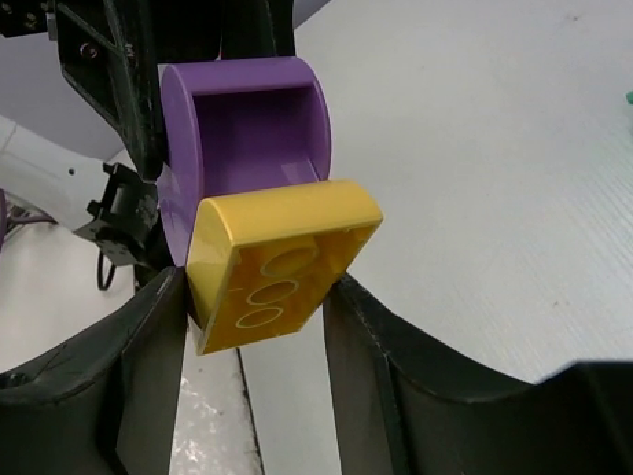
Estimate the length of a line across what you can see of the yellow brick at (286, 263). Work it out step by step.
Physical span ~ 4.1 cm
Endpoints: (188, 279), (359, 252)
Span in the image = sqrt((359 - 188)**2 + (279 - 252)**2) = 173 px
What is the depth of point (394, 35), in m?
0.611
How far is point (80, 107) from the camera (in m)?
0.810
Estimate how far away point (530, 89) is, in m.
0.464
